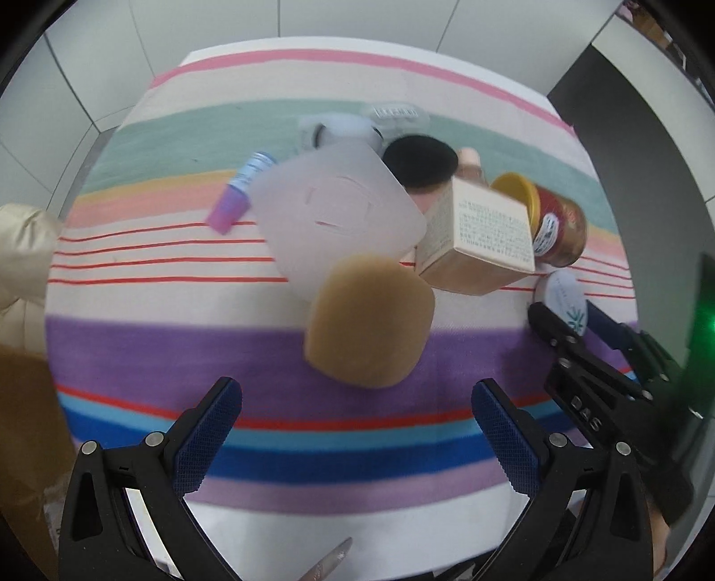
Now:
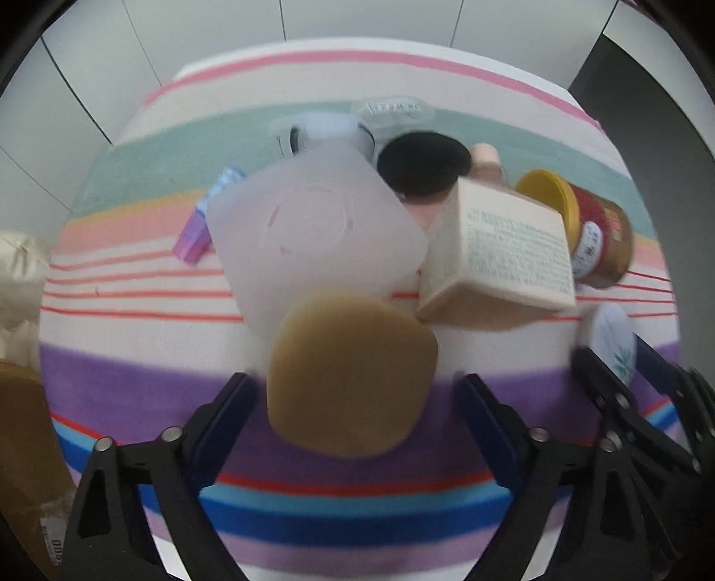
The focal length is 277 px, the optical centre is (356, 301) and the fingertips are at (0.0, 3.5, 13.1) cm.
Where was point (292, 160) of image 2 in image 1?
[320, 152]
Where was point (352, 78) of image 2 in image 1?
[357, 80]
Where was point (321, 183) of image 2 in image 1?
[347, 173]
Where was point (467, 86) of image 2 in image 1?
[457, 94]
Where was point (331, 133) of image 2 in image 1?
[351, 133]
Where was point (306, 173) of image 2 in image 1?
[334, 164]
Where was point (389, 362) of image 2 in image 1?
[405, 308]
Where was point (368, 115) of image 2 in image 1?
[376, 118]
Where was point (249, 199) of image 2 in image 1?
[288, 181]
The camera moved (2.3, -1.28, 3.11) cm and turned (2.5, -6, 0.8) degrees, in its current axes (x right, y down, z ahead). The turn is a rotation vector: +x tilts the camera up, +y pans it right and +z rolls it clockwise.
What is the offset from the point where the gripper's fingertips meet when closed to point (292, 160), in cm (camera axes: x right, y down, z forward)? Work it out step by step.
Match in image 1: (320, 152)
Lens distortion: large, but it has little effect on this depth
With the camera's turn undone = (320, 152) rotated by (-2.5, 6, -0.8) degrees = (348, 169)
Disparity in x = 348 - 292 = 56 px
Pixels from centre = 348 - 356 = -8 px
Depth = (focal length × move right - pixels from centre × move ahead) / disparity = (277 × 2.3 - (-8) × 3.11) / 56 = (637.1 - (-24.88)) / 56 = 661.98 / 56 = 11.8 cm
Right of the camera ≈ -3.0 cm
Down from the camera ≈ -6.8 cm
From the fingertips = (right, down, depth) - fingertips = (-3.0, -6.8, 11.8) - (0.0, 3.5, 13.1) = (-3.0, -10.3, -1.3) cm
Is that point where the fingertips would close? no
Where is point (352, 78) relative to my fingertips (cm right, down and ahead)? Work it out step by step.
Match in image 1: (357, 80)
Lens distortion: large, but it has little effect on this depth
With the camera's turn undone = (357, 80) rotated by (-2.5, 6, -0.8) degrees = (383, 98)
Disparity in x = 383 - 352 = 31 px
Pixels from centre = 383 - 356 = 27 px
Depth = (focal length × move right - pixels from centre × move ahead) / disparity = (277 × 2.3 - 27 × 3.11) / 31 = (637.1 - 83.97) / 31 = 553.13 / 31 = 17.8 cm
Right of the camera ≈ -0.3 cm
Down from the camera ≈ -19.0 cm
From the fingertips = (right, down, depth) - fingertips = (-0.3, -19.0, 17.8) - (0.0, 3.5, 13.1) = (-0.3, -22.5, 4.7) cm
Is that point where the fingertips would close? no
